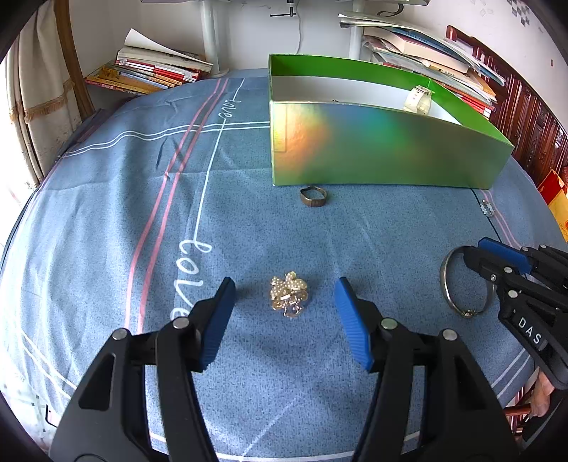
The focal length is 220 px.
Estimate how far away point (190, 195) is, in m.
0.173
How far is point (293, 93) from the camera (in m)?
0.280
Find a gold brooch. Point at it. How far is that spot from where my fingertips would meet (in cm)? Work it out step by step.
Where the fingertips would meet: at (283, 282), depth ≈ 13.1 cm
Gold brooch: at (288, 297), depth ≈ 11.7 cm
Ahead = object depth - fingertip depth = 11.7 - 13.1 = -1.4 cm
Right of the fingertips ≈ 0.3 cm
Down from the fingertips ≈ 0.5 cm
Total distance = √(ahead² + right² + down²) = √((-1.4)² + 0.3² + 0.5²) = 1.5 cm
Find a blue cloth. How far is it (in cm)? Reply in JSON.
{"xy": [107, 231], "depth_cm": 14.9}
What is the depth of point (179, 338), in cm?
6.4
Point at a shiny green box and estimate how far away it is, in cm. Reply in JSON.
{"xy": [383, 153], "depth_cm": 14.9}
